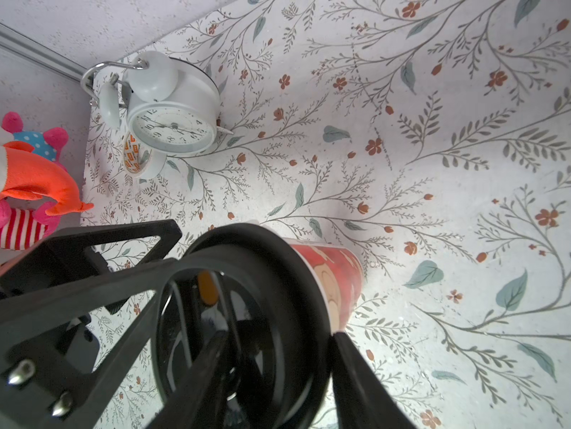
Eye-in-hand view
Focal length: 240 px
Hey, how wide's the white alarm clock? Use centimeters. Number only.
13.1
